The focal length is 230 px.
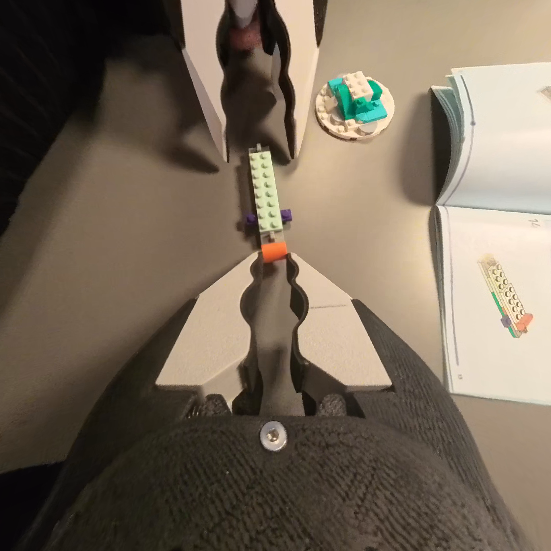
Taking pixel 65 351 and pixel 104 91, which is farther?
pixel 104 91

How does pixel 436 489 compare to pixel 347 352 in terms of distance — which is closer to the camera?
pixel 436 489

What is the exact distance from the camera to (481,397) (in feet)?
0.458

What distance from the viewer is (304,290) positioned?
0.328 feet

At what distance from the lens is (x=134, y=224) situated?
172mm

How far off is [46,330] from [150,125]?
0.175m

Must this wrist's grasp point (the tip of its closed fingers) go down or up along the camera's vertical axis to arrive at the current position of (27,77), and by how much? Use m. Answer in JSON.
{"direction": "up", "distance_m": 0.119}

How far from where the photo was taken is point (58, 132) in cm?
19.4

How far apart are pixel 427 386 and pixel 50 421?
0.202 metres

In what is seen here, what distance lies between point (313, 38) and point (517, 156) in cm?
15.0

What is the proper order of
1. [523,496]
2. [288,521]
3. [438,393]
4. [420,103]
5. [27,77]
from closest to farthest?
[288,521] < [438,393] < [523,496] < [27,77] < [420,103]

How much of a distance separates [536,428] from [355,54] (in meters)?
0.310

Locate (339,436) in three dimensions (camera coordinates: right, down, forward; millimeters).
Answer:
(14, 35, 50)

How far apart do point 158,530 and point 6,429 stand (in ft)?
0.598

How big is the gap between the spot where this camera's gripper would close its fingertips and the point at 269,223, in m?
0.024

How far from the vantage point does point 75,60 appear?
0.190 meters

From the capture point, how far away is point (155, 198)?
7.00 inches

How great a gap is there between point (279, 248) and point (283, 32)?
134mm

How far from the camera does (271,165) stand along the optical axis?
0.565ft

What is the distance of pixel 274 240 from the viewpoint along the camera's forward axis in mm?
160

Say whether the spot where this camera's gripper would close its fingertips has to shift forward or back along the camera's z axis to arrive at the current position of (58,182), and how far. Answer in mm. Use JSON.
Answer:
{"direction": "forward", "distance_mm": 29}

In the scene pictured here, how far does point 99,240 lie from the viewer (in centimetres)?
17.0

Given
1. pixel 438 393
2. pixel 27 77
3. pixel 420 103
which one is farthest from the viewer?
pixel 420 103

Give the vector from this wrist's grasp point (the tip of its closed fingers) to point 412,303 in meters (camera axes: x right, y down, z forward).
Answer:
(0.092, 0.032, 0.002)

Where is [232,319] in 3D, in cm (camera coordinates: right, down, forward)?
(-1.6, 1.6, 8.6)

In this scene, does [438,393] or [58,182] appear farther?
[58,182]

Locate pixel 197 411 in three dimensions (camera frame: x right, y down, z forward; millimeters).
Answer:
(-21, 37, 62)
